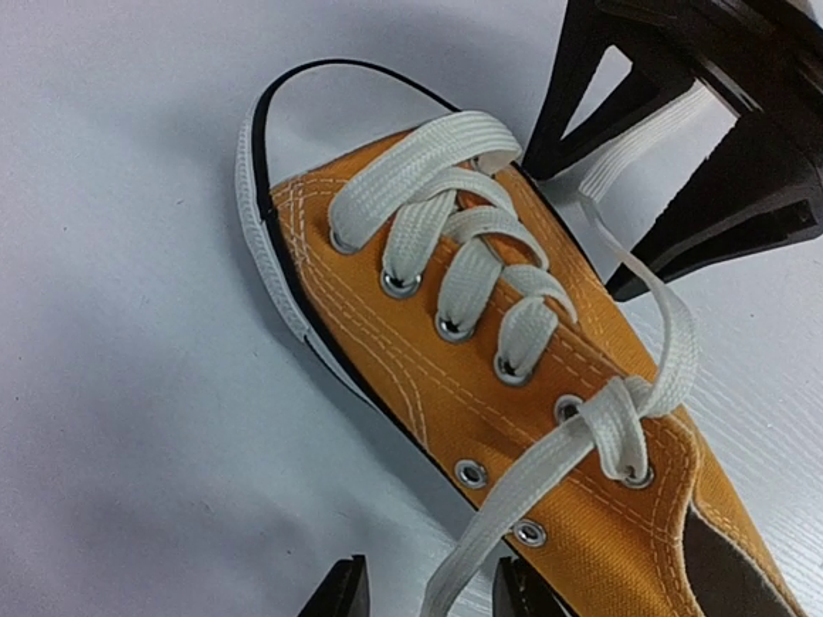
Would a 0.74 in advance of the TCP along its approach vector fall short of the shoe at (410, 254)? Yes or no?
yes
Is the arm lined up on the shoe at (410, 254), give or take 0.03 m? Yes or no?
no
